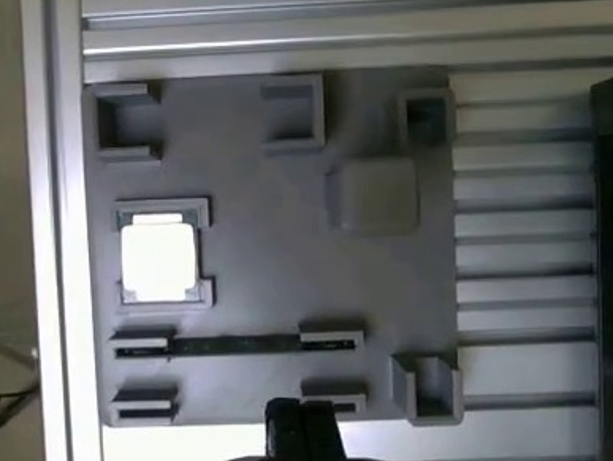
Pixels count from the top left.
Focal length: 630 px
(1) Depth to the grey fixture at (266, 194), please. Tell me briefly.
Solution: Roughly 0.363 meters from the viewpoint.
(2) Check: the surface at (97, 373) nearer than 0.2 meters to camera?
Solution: No.
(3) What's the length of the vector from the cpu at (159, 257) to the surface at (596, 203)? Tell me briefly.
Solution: 0.249 meters
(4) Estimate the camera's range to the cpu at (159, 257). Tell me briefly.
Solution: About 0.345 meters.
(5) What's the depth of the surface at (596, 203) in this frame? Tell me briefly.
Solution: The surface at (596, 203) sits about 0.373 meters away.
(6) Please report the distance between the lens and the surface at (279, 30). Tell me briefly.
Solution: The camera is 0.368 meters from the surface at (279, 30).
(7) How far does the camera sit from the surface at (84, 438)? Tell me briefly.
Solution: The depth is 0.365 meters.
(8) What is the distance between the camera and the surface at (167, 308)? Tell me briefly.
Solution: Close to 0.351 meters.
